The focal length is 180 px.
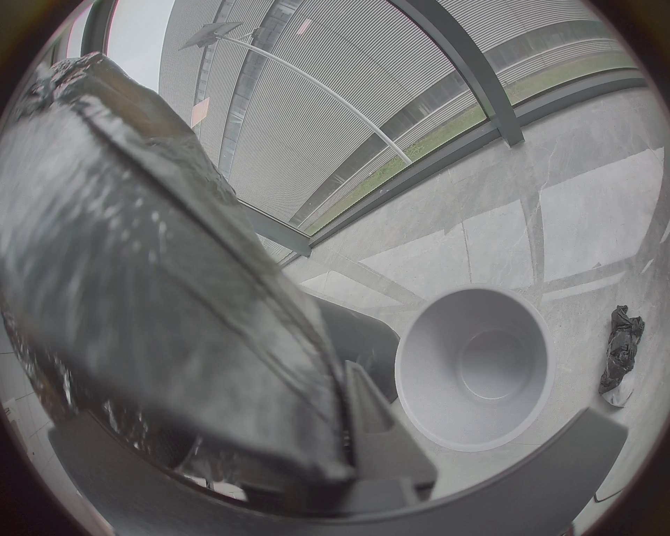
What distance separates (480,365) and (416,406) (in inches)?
8.94

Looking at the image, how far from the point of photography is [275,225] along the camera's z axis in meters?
1.38

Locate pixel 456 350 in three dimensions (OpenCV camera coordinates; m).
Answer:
(0.288, 0.191, 0.351)

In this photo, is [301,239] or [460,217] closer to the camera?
[460,217]

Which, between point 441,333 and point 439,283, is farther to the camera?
point 439,283

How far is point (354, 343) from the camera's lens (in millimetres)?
371

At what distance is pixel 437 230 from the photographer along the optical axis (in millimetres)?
586

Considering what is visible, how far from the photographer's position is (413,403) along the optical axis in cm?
23.0

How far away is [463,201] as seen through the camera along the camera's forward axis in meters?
0.52

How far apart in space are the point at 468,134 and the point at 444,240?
486 mm

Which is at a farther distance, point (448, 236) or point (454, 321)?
point (448, 236)

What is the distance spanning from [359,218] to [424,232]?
521 mm

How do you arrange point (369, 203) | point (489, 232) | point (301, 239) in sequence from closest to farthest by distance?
point (489, 232), point (369, 203), point (301, 239)

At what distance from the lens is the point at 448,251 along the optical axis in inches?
20.52

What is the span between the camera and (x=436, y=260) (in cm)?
54.5

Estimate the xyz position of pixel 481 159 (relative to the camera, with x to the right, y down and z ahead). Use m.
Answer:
(0.556, -0.416, 0.494)

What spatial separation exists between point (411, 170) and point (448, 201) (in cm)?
28.9

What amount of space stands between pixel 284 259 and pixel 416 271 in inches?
63.98

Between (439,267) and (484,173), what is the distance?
0.39 metres

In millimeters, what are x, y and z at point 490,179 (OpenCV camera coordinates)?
(529, -306, 450)

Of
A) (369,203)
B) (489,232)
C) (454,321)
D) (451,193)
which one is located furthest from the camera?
(369,203)

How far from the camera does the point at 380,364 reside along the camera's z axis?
1.309 ft

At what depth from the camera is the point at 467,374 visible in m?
0.33
